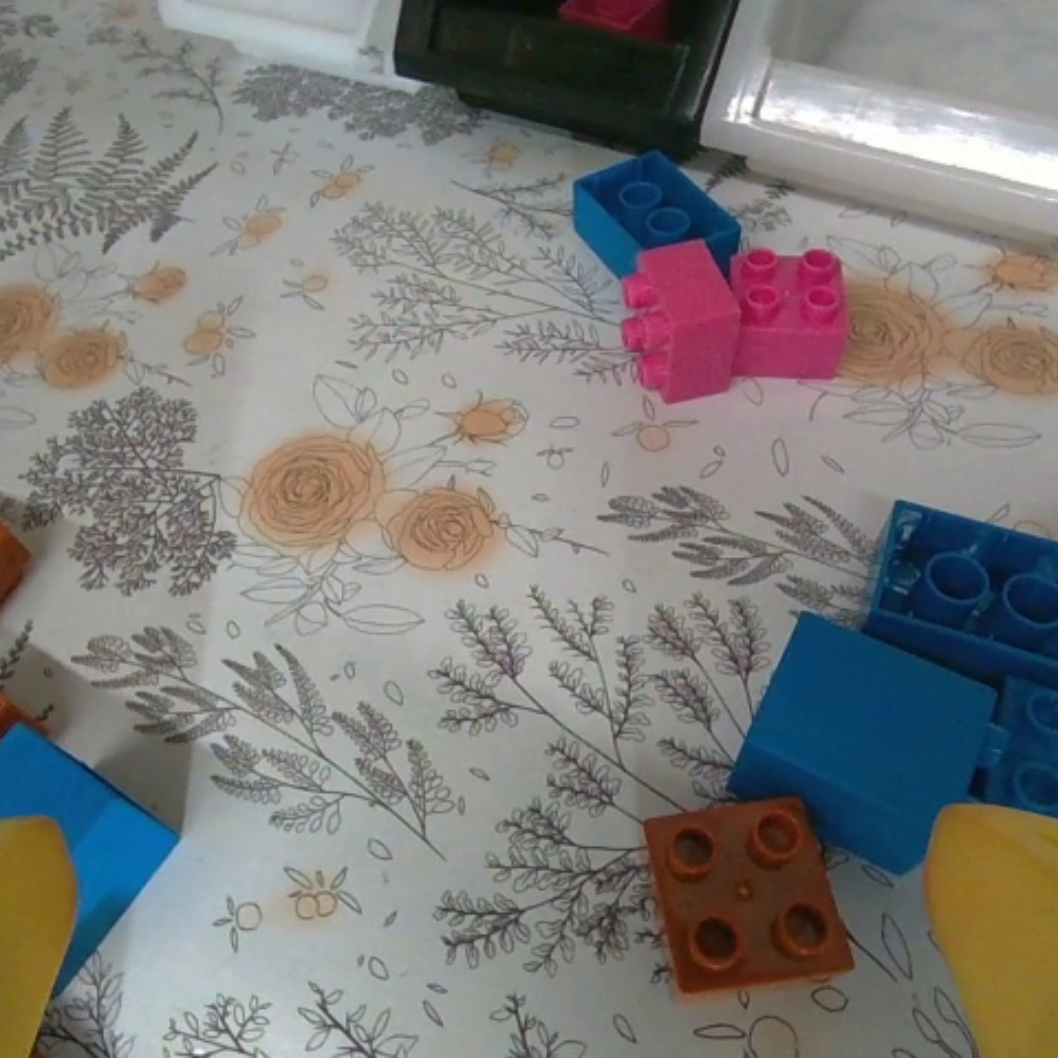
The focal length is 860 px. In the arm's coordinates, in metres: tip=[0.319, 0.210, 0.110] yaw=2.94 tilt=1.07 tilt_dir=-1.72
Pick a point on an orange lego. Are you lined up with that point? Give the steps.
Orange lego: pixel (748, 895)
Where the gripper would land if lowered straight down: (547, 989)
Offset right in the picture ≈ 0.038 m
Offset up in the picture ≈ 0.012 m
Picture right, in the arm's axes = (cos(yaw), sin(yaw)) = (cos(2.94), sin(2.94)) = (-0.980, 0.200)
Picture up, in the arm's axes = (-sin(yaw), cos(yaw)) = (-0.200, -0.980)
Move = offset right × picture right + offset up × picture up = 0.038 × (-0.980, 0.200) + 0.012 × (-0.200, -0.980) = (-0.040, -0.004) m
Goal = tip + move = (0.319, 0.210) + (-0.040, -0.004) = (0.279, 0.206) m
Distance to move = √((-0.040)² + (-0.004)²) = 0.040 m
Lined up (within 0.02 m)? 0.040 ≥ 0.02, so no
